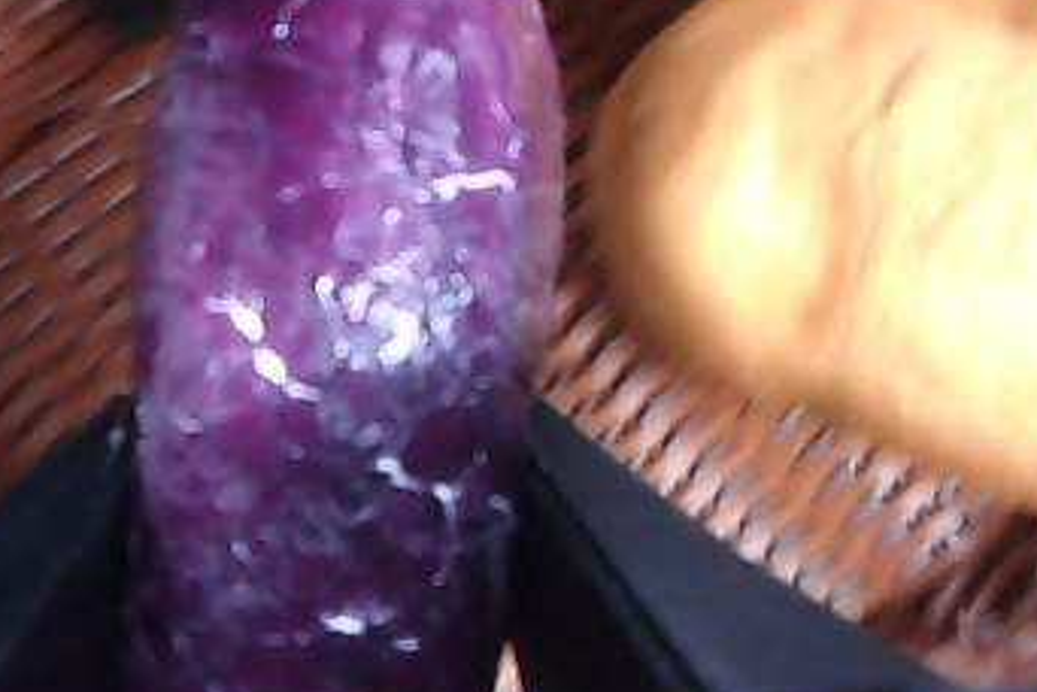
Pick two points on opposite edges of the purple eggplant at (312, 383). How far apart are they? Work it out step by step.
Actual size ≈ 2.9 cm
Endpoints: (138, 373), (525, 396)
Size in pixels = √((525 − 138)² + (396 − 373)²) = 388 px
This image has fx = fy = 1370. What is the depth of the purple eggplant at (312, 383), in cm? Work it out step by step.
Depth = focal length × actual size ÷ size in pixels = 1370 × 2.9 ÷ 388 = 10.2 cm
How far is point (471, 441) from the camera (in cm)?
9.9
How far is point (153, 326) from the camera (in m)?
0.10
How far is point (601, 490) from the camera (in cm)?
10.4
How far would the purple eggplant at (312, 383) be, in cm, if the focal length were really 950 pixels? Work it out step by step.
Depth = focal length × actual size ÷ size in pixels = 950 × 2.9 ÷ 388 = 7.1 cm
